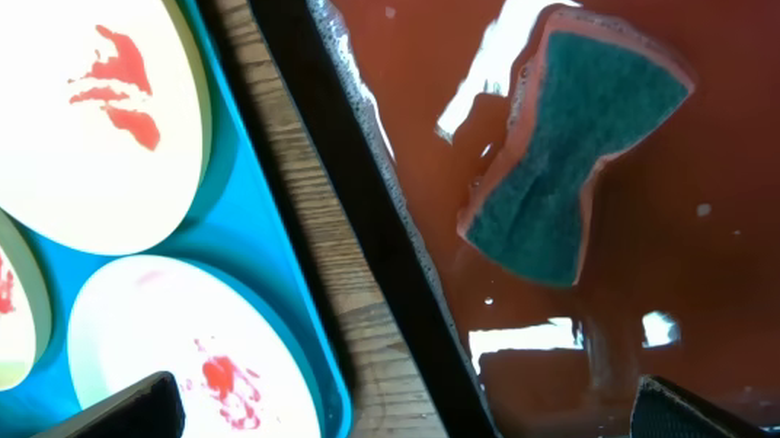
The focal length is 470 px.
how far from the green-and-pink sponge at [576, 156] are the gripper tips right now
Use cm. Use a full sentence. The green-and-pink sponge at [576, 156] lies roughly 11.0 cm from the fingertips.
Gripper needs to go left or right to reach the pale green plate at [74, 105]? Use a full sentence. The pale green plate at [74, 105] is positioned to the gripper's left.
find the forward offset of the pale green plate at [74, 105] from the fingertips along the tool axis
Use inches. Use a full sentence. Looking down the gripper's axis, the fingertips are behind the pale green plate at [74, 105] by 7.1 in.
